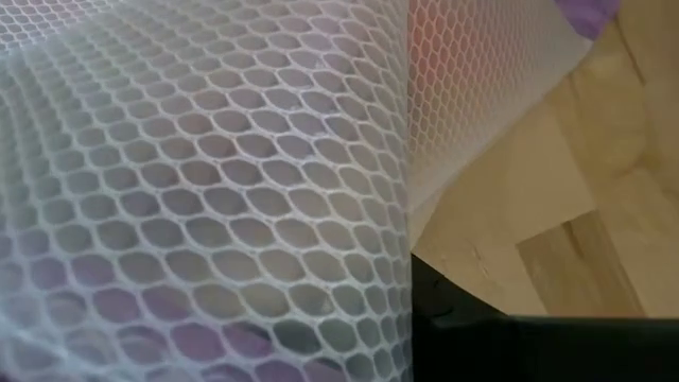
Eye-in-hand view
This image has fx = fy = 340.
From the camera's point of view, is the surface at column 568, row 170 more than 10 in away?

no

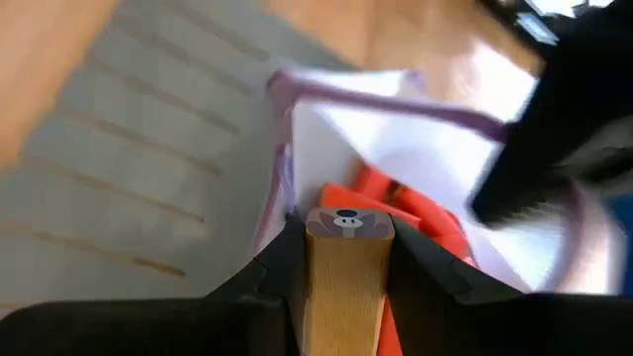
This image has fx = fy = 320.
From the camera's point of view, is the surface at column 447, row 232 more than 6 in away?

yes

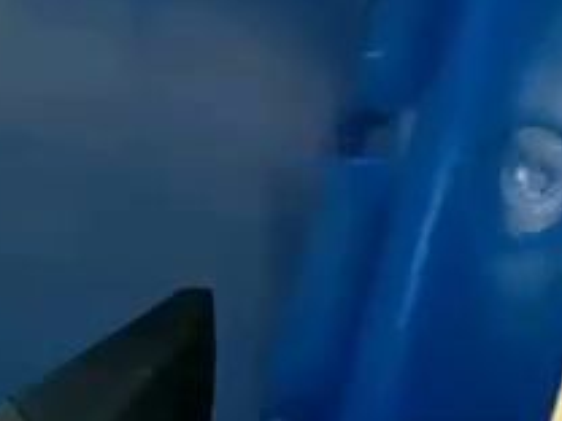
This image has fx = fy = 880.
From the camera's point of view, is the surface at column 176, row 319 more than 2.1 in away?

yes

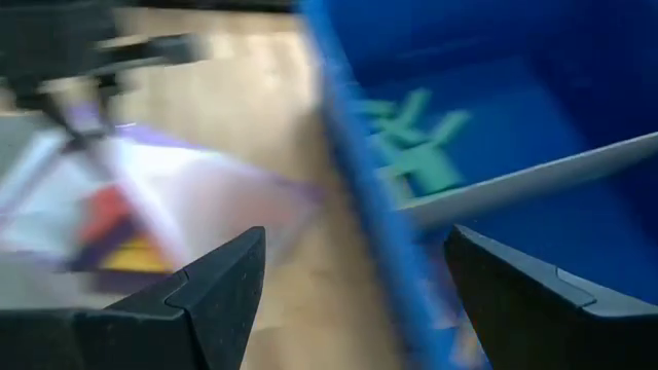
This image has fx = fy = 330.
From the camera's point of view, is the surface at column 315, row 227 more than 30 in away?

no

